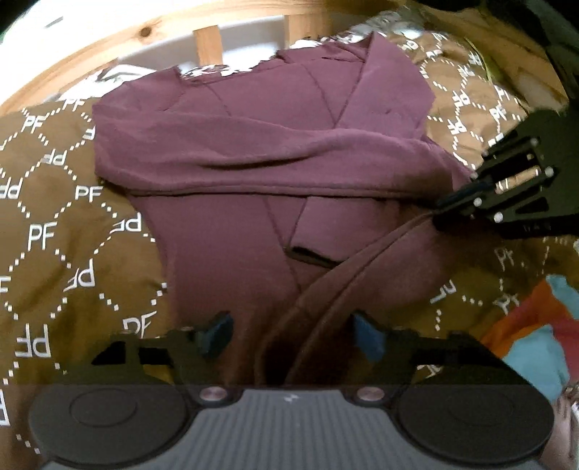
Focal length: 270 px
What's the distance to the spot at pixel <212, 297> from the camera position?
18.9 cm
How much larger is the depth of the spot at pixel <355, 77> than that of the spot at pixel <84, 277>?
13.4 cm
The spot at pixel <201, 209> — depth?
23.4 cm
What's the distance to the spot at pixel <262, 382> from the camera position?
14.6 cm
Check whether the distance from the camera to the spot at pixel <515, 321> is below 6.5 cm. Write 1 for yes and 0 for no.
0
